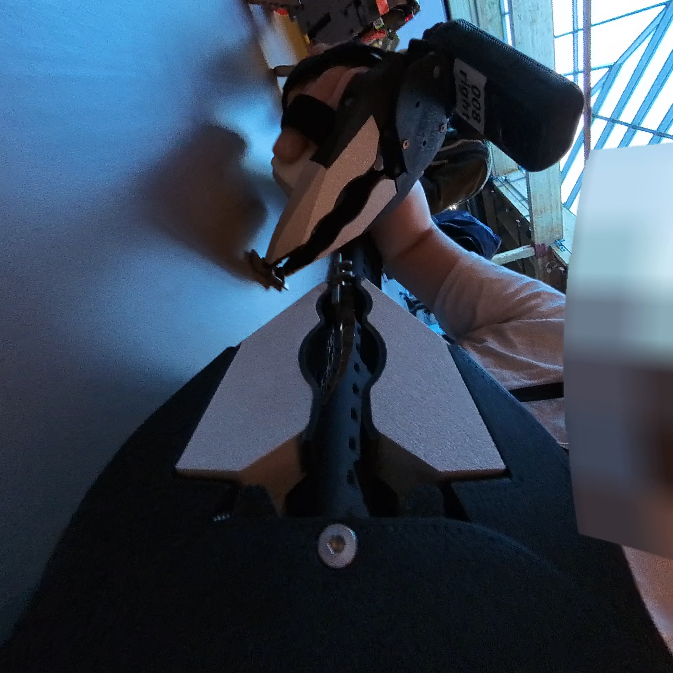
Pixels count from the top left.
Q: What's the depth to the spot at pixel (104, 398)?
[A] 10.3 centimeters
[B] 20.1 centimeters
A: A
Q: What's the depth to the spot at pixel (13, 247)?
[A] 8.9 centimeters
[B] 6.1 centimeters
A: A
Q: What's the depth to the spot at pixel (65, 171)?
[A] 16.2 centimeters
[B] 24.8 centimeters
[C] 37.9 centimeters
[D] 10.6 centimeters
A: D
Q: What's the depth to the spot at pixel (152, 68)?
[A] 15.4 centimeters
[B] 9.8 centimeters
A: A
Q: What's the depth to the spot at pixel (291, 256)?
[A] 6.2 centimeters
[B] 3.3 centimeters
[C] 21.4 centimeters
[D] 11.5 centimeters
A: C
Q: What's the depth to the spot at pixel (415, 274)?
[A] 45.3 centimeters
[B] 72.5 centimeters
[C] 186.3 centimeters
[D] 116.2 centimeters
A: A
Q: Find the distance between the spot at pixel (546, 646) and the camera.
[A] 4.3 centimeters
[B] 2.2 centimeters
A: A
